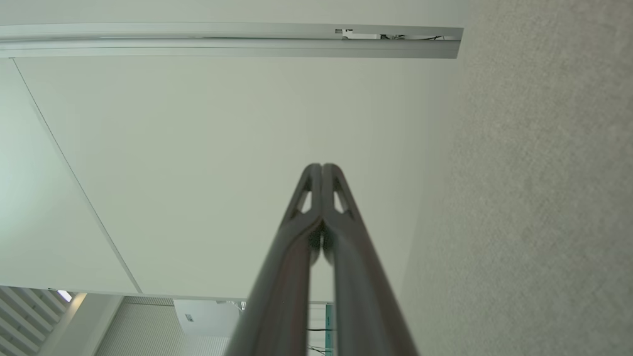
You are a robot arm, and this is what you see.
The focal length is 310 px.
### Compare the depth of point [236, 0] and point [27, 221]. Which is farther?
Point [27, 221].

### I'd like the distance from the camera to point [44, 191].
96.3 cm.

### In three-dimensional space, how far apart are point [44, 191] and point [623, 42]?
130.1 cm.

